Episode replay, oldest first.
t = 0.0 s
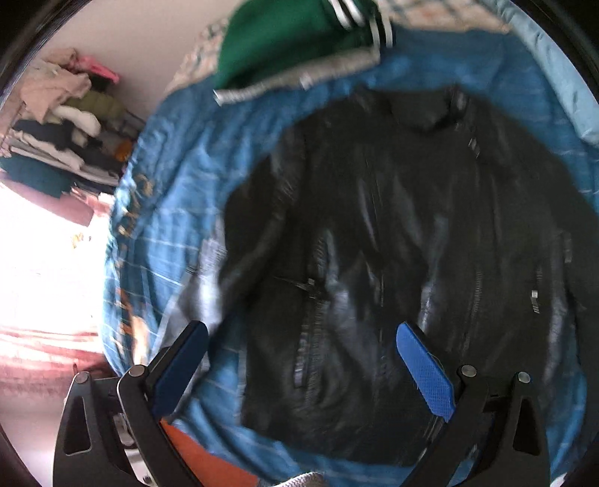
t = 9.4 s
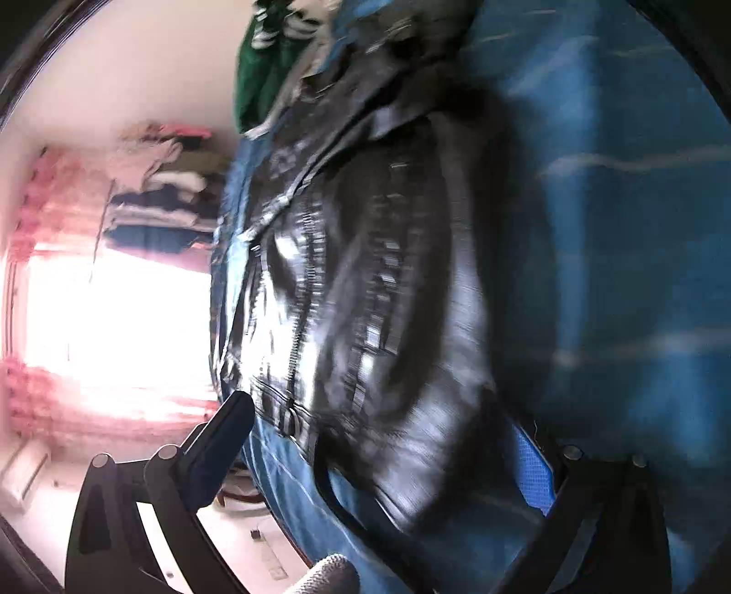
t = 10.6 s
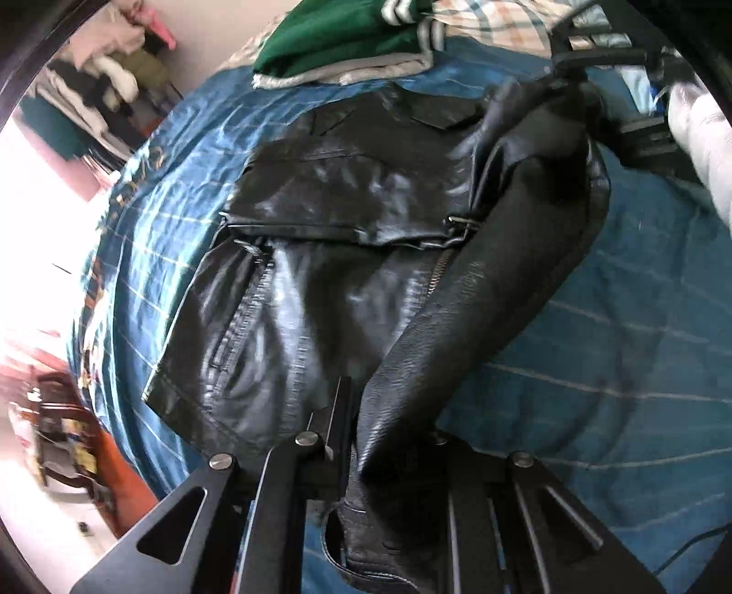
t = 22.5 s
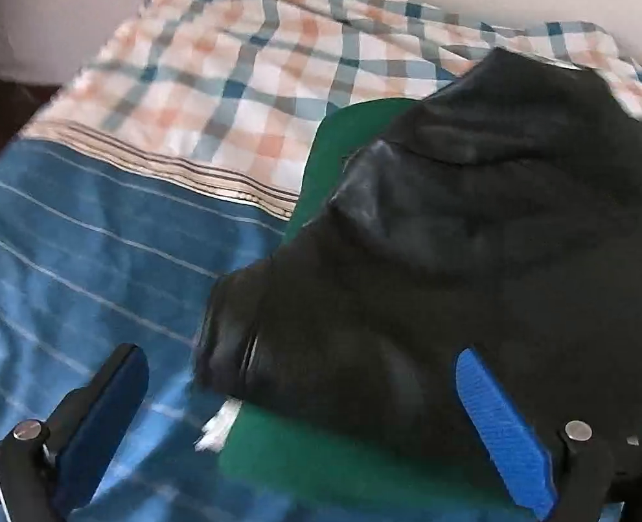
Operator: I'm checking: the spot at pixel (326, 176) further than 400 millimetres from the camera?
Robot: no
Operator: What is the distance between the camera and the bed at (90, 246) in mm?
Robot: 357
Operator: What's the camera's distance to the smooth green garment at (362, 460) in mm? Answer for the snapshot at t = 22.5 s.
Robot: 194
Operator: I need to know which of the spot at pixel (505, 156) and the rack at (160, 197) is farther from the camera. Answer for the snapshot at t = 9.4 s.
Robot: rack at (160, 197)
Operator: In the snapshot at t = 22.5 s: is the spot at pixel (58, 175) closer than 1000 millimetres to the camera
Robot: yes
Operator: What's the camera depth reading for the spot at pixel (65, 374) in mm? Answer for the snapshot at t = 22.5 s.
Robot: 296
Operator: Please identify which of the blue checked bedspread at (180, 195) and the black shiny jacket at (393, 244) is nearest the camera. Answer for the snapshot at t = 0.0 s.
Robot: black shiny jacket
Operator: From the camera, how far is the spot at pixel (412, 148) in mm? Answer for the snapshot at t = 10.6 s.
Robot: 266
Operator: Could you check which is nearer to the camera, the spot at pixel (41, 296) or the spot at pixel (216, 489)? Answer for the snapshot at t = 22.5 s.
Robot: spot at pixel (216, 489)
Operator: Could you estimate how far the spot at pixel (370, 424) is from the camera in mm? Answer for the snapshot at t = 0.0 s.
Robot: 181
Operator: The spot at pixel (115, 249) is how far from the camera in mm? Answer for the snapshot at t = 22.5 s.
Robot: 358
